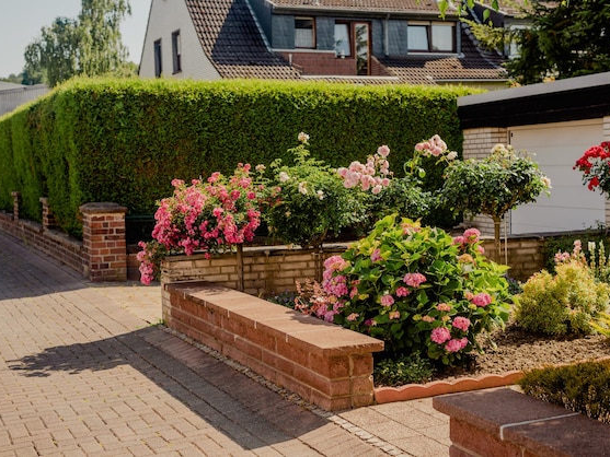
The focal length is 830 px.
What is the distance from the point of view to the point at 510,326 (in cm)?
775

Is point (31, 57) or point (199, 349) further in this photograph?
point (31, 57)

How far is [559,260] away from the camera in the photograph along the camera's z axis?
892cm

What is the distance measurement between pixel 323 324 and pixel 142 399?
4.98 ft

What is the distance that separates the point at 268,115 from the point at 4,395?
8.97 meters

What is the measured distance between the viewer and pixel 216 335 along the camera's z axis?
764 cm

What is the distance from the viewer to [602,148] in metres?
10.9

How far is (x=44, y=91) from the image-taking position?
2715 inches

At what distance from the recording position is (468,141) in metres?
16.7

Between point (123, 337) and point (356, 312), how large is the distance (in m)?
3.36

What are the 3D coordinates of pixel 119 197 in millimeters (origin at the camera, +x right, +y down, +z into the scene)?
(-3159, -533, 14269)

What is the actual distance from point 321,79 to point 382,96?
11.0 m

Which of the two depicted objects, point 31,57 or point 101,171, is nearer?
point 101,171

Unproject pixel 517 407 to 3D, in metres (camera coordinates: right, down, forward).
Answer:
(1.04, 0.87, 4.04)

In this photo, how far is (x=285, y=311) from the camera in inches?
282

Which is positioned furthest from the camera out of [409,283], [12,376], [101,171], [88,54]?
[88,54]

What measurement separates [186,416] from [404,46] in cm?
2537

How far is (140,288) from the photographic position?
40.6ft

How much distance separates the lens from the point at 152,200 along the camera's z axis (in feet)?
47.3

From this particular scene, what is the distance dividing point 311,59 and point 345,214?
19574 millimetres

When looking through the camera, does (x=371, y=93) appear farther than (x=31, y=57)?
No

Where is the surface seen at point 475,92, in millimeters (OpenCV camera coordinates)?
(3550, -2833, 17236)

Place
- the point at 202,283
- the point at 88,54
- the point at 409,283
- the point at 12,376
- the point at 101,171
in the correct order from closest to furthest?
the point at 409,283, the point at 12,376, the point at 202,283, the point at 101,171, the point at 88,54
